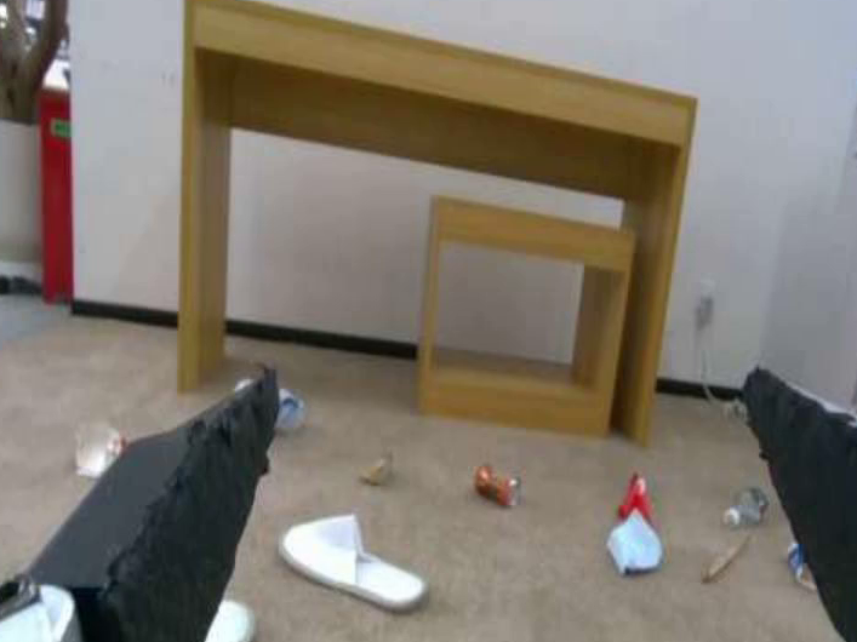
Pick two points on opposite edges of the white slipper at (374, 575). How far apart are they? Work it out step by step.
Real size ≈ 24.2 cm
Opposite edges: (298, 525), (417, 604)
Size in the image = √((417 − 298)² + (604 − 525)²) = 143 px
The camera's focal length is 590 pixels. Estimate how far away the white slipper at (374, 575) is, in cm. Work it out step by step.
Distance = focal length × real size / size in the image = 590 × 24.2 / 143 = 99.8 cm
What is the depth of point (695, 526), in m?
1.347
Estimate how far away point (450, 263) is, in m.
2.236
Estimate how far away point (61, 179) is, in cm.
209.7
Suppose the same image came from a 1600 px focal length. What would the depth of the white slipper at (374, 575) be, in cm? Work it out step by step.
Distance = focal length × real size / size in the image = 1600 × 24.2 / 143 = 270.8 cm
